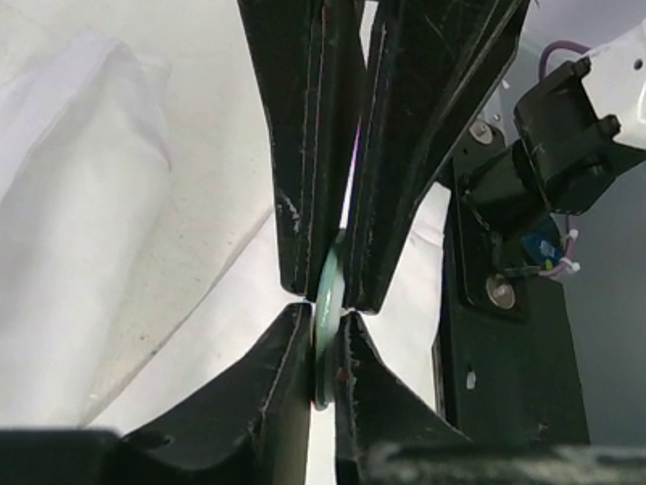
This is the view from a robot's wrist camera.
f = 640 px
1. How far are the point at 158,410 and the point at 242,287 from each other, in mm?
88
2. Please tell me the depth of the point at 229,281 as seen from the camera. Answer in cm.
36.9
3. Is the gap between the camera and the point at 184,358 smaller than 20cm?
Nope
